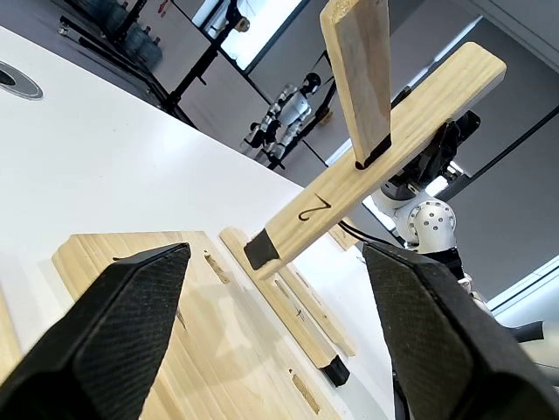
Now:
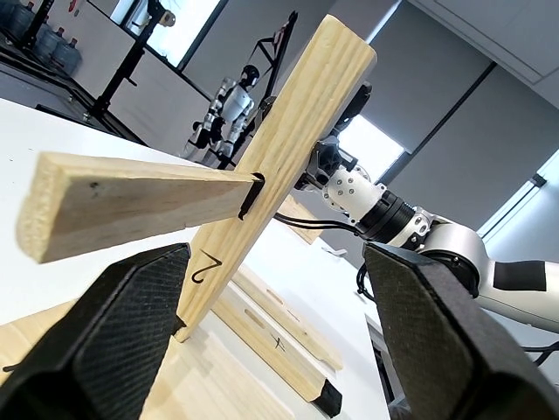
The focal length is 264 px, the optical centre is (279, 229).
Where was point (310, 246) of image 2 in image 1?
[345, 252]
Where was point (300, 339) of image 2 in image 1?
[319, 321]
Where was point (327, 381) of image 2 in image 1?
[337, 356]
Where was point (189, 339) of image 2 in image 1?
[227, 285]
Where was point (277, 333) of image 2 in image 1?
[299, 306]
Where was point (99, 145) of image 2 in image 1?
[174, 129]
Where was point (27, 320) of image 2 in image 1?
[124, 234]
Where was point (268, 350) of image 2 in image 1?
[289, 315]
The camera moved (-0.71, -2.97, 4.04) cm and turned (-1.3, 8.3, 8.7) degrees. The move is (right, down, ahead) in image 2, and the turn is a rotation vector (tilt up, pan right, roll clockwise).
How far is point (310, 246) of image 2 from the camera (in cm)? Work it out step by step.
Match in image 1: (345, 252)
Lens distortion: small
With the camera's turn undone = (345, 252) rotated by (1.3, -8.3, -8.7) degrees = (308, 238)
Disparity in y = 238 - 246 = -8 px, too small to triangulate
Depth by eye ≈ 103.5 cm
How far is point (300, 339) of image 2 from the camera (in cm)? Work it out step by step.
Match in image 1: (319, 321)
Lens distortion: small
With the camera's turn undone = (319, 321) rotated by (1.3, -8.3, -8.7) degrees = (293, 309)
Disparity in y = 309 - 339 = -30 px
Pixels from centre = 309 - 229 = 80 px
Depth = (focal length * move down - pixels from centre * move ahead) / disparity = (264 * (-2.97) - 80 * 4.04) / (-30) = (-784.08 - 323.2) / (-30) = -1107.28 / (-30) = 36.9 cm
